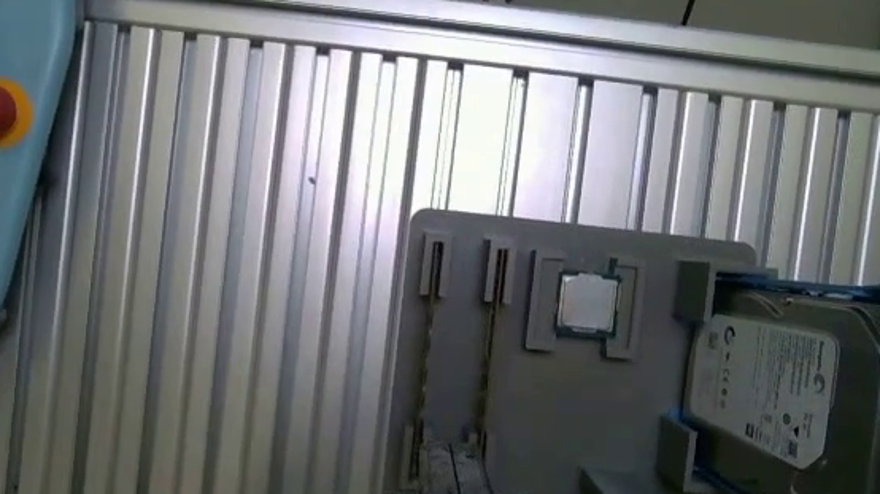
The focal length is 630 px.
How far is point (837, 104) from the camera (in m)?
0.376
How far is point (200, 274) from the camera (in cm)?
37.6
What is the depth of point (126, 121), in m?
0.372
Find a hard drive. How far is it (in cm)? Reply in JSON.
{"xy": [785, 388], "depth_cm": 27.9}
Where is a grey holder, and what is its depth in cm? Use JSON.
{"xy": [531, 421], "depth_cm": 37.2}
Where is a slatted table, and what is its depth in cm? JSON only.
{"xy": [247, 278], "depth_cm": 37.5}
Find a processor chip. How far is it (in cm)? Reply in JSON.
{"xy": [590, 302], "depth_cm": 35.9}
